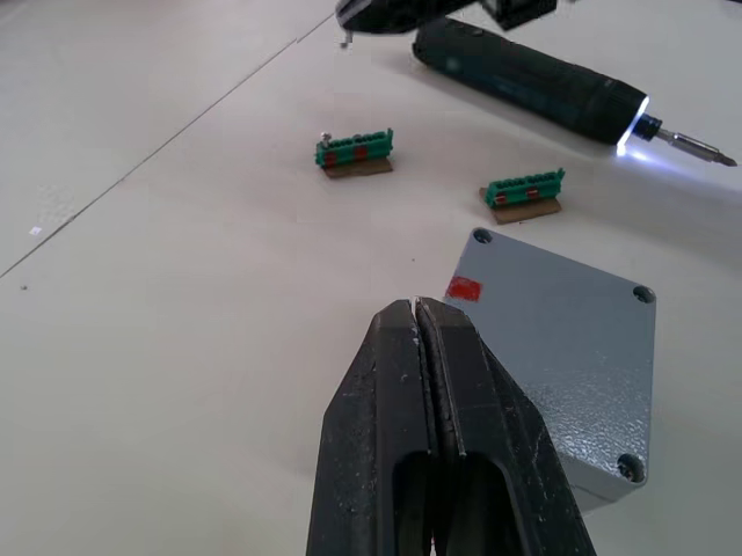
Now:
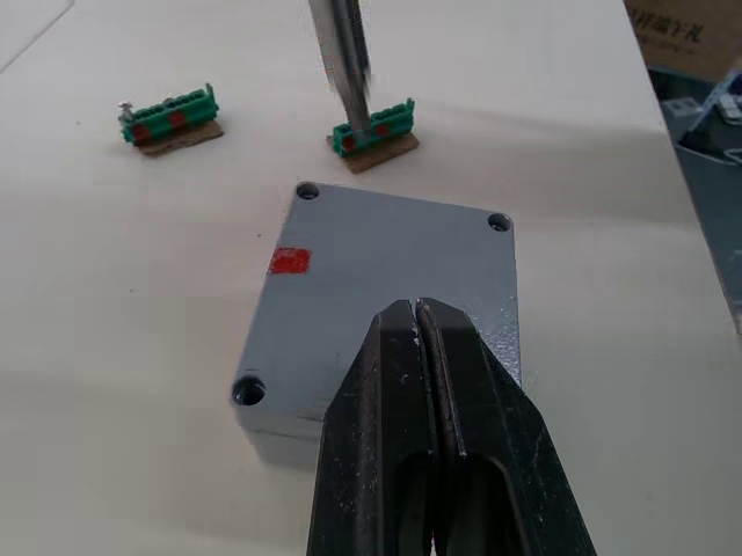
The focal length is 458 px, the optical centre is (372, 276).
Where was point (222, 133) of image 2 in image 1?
[391, 169]
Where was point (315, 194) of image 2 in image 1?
[489, 239]
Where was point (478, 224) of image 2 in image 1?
[623, 292]
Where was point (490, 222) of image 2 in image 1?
[635, 293]
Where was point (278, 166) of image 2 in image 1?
[435, 206]
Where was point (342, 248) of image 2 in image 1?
[507, 288]
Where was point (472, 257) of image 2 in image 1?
[616, 319]
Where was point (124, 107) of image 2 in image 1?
[325, 136]
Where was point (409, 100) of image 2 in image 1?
[560, 170]
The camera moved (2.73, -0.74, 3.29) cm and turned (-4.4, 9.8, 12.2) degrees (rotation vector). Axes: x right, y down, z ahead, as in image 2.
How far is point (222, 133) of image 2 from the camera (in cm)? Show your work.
Match in image 1: (391, 169)
Lens distortion: small
Corrected for the turn = (391, 169) rotated by (4.4, -9.8, -12.2) degrees = (285, 137)
Disparity in x = 285 - 222 = 63 px
Pixels from centre = 285 - 372 = -87 px
Depth = (focal length × move right - pixels from centre × move ahead) / disparity = (458 × 2.73 - (-87) × 3.29) / 63 = (1250.34 - (-286.23)) / 63 = 1536.57 / 63 = 24.4 cm
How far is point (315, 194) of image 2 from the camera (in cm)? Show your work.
Match in image 1: (489, 239)
Lens distortion: small
Corrected for the turn = (489, 239) rotated by (4.4, -9.8, -12.2) degrees = (396, 190)
Disparity in x = 396 - 315 = 81 px
Pixels from centre = 396 - 372 = 24 px
Depth = (focal length × move right - pixels from centre × move ahead) / disparity = (458 × 2.73 - 24 × 3.29) / 81 = (1250.34 - 78.96) / 81 = 1171.38 / 81 = 14.5 cm
